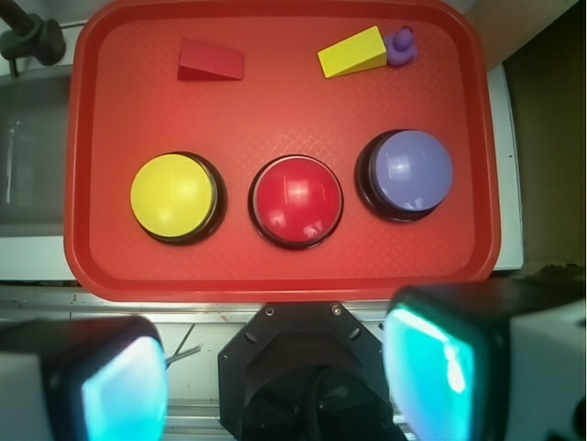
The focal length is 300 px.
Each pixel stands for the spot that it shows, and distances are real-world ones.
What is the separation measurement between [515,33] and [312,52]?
193 mm

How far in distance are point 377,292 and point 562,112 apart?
0.245 metres

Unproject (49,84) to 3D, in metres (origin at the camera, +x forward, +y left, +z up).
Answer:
(0.308, 0.252, 0.153)

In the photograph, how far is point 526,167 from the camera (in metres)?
0.303

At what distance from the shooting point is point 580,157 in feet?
0.789

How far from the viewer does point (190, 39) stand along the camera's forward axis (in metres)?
0.293

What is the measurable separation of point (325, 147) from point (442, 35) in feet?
0.612

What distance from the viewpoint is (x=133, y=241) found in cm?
29.0

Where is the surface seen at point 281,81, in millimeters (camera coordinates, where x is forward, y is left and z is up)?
(303, -2, 145)

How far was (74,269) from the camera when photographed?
27.3cm

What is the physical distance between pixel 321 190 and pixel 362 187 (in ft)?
0.148

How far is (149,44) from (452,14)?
32.2 cm

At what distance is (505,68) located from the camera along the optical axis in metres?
0.313

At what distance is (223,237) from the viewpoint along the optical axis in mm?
292

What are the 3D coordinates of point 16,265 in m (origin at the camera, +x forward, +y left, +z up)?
(0.294, 0.274, -0.042)

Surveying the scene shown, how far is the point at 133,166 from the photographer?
0.294 meters

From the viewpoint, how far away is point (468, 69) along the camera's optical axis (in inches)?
11.87

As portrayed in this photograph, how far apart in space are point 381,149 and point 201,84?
188 millimetres
